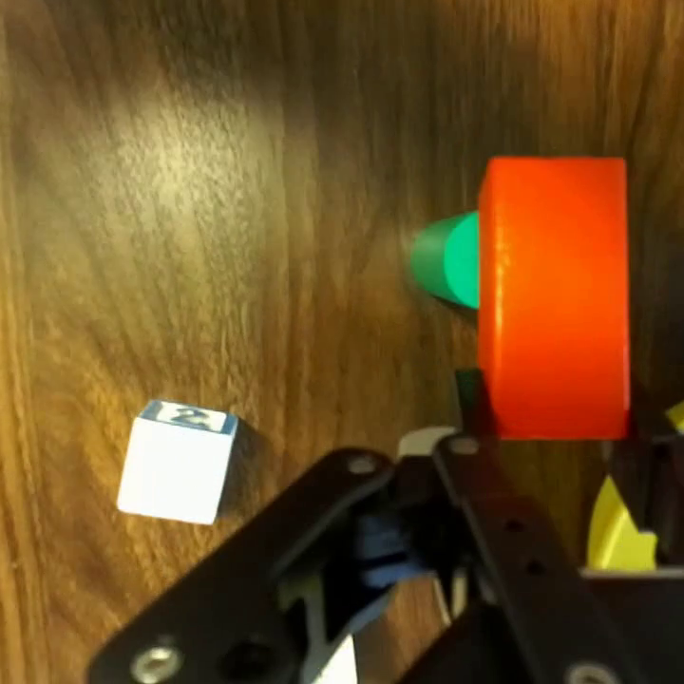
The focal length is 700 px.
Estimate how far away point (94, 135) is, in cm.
23.1
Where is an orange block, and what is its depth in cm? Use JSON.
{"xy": [551, 205], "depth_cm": 14.8}
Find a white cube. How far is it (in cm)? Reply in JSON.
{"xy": [180, 445], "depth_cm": 22.1}
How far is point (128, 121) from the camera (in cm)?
23.2
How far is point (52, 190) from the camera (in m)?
0.23
